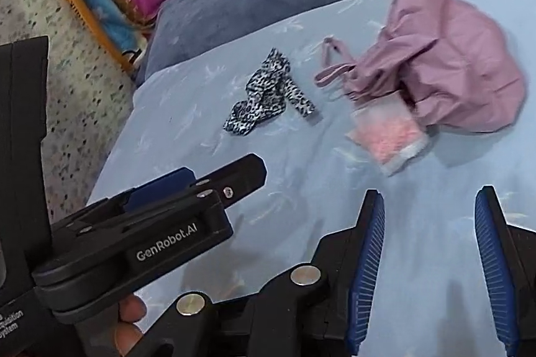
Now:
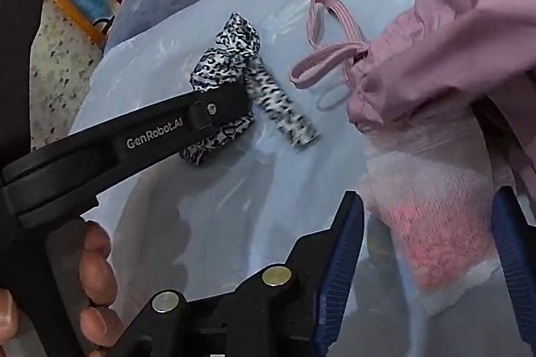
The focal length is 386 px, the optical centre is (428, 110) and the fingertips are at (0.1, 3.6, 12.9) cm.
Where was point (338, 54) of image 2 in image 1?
[339, 69]
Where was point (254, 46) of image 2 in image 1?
[286, 68]
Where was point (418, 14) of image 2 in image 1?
[378, 46]
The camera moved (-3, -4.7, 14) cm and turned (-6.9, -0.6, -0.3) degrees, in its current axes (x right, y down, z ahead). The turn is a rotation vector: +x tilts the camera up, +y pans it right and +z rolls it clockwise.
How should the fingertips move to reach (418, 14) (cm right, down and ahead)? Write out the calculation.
Same point in image 1: (378, 46)
Lens distortion: too large to triangulate
Depth ≈ 13.1 cm
Right of the camera = (x − centre x) × depth ÷ focal length = (418 − 428) × 13.1 ÷ 386 = -0.3 cm
Down from the camera = (y − centre y) × depth ÷ focal length = (14 − 110) × 13.1 ÷ 386 = -3.3 cm
From the fingertips = (right, down, depth) − fingertips = (-0.3, -3.3, 13.1) − (0.1, 3.6, 12.9) = (-0.4, -6.9, 0.2) cm
Between the fingers? no
